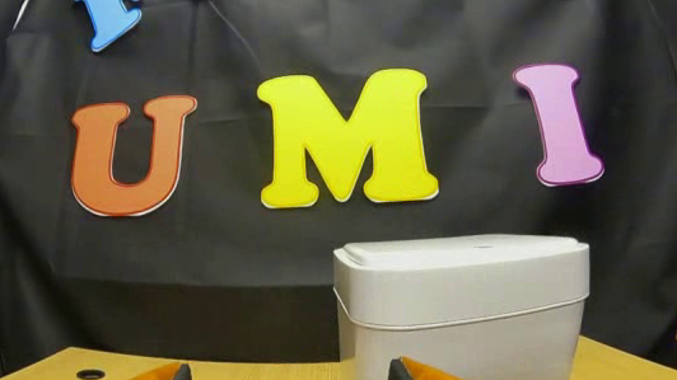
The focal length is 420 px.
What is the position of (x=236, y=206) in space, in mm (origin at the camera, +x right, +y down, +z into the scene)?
(-191, 35, 742)

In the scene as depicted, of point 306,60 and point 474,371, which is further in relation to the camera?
point 306,60

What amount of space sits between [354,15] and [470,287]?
0.791 meters

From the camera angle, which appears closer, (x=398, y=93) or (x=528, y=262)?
(x=528, y=262)

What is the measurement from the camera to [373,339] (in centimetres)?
24.6

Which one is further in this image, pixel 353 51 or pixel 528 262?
pixel 353 51

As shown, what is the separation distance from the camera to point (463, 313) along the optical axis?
242 mm

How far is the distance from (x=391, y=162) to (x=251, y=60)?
0.385 metres

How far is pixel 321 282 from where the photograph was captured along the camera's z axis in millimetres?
710

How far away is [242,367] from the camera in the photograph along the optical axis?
2.091ft

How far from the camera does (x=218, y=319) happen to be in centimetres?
67.2

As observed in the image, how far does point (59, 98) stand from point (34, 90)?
79 millimetres

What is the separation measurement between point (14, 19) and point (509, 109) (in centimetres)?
130.5

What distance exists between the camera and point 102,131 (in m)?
0.767

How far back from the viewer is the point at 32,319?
2.185 feet

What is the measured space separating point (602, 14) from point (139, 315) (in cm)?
131.2

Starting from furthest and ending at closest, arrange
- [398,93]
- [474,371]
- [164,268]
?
[398,93] > [164,268] > [474,371]

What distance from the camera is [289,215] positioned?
74.3 cm

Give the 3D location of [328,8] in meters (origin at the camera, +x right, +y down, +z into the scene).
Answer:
(-0.012, -0.473, 0.846)

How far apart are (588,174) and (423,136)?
37.1 cm

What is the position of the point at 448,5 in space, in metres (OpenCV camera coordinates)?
(0.271, -0.493, 0.849)

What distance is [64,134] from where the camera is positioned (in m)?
0.766

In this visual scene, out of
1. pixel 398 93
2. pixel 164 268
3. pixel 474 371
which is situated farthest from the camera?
pixel 398 93
